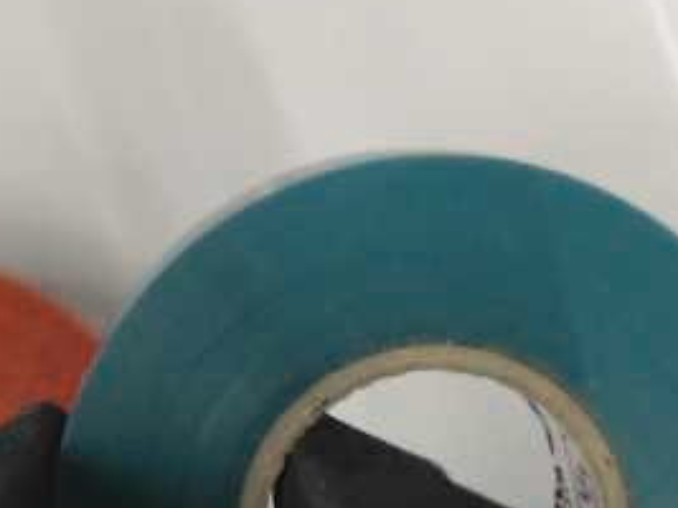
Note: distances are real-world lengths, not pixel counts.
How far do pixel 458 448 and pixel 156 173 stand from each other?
0.059 m

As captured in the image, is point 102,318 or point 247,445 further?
point 102,318

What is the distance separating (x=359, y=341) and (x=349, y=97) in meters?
0.124

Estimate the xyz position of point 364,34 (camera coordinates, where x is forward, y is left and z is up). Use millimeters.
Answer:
(251, -4, 33)

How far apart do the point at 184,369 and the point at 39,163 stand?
0.116 m

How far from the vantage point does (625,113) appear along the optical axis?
25.4 cm

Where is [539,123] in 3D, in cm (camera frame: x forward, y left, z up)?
(25.1, -3.0, 1.9)

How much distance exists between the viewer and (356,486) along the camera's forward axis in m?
0.120

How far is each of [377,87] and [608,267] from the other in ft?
0.411

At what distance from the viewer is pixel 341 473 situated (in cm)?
12.7

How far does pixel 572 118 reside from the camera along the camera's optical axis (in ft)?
0.828

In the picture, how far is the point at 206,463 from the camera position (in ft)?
0.424

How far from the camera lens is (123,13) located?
246mm

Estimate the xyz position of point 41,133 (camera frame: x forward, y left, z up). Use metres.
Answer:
(0.239, 0.043, 0.018)

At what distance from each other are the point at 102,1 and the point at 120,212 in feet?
0.108

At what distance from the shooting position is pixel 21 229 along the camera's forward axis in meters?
0.234

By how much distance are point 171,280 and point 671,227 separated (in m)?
0.138

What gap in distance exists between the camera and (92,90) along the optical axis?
242 mm

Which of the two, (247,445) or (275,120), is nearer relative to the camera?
(247,445)

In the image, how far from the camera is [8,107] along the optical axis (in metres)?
0.240
